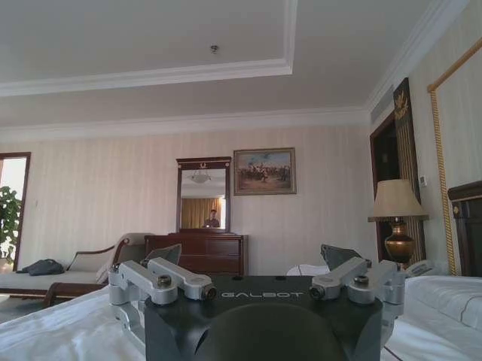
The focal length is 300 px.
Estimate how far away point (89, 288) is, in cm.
187.4
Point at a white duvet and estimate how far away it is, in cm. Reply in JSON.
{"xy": [79, 329], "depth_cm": 91.5}
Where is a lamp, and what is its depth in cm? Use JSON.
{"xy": [397, 204], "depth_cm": 218.6}
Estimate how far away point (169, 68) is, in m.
3.04
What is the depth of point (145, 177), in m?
4.00
